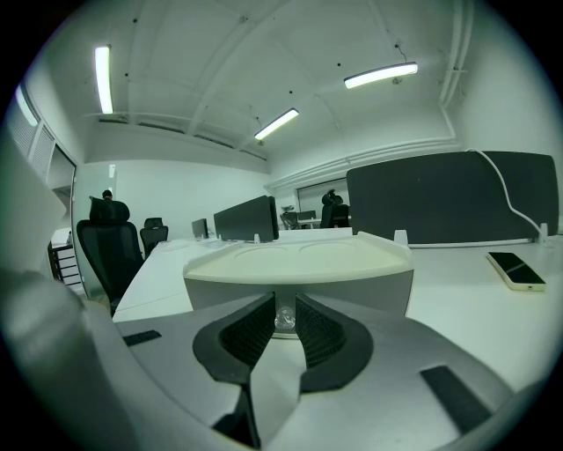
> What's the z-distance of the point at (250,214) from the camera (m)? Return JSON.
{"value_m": 0.753}
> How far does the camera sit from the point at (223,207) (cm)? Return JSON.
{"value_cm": 324.9}
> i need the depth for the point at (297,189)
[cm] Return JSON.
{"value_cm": 430.5}
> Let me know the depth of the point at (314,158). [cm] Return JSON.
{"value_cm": 341.6}
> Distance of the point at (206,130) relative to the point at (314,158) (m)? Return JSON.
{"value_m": 3.037}
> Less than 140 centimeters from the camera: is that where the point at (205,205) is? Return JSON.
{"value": false}
